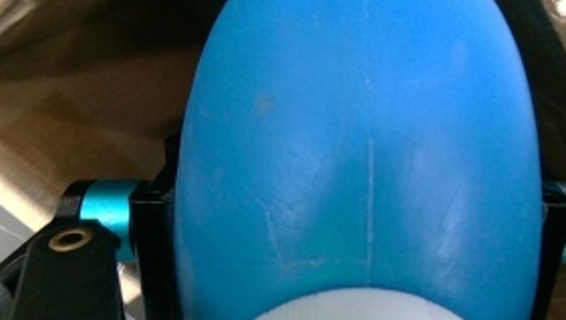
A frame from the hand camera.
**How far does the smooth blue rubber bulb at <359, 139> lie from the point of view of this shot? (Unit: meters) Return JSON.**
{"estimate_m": 0.066}

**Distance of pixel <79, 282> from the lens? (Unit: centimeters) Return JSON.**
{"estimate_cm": 6.4}

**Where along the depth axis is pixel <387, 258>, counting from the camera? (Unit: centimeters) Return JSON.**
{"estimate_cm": 6.5}

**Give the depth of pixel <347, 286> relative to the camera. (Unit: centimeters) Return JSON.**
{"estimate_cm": 6.5}

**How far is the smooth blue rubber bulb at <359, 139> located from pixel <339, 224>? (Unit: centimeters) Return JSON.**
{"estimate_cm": 1.3}

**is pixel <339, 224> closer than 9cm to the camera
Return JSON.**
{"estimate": true}

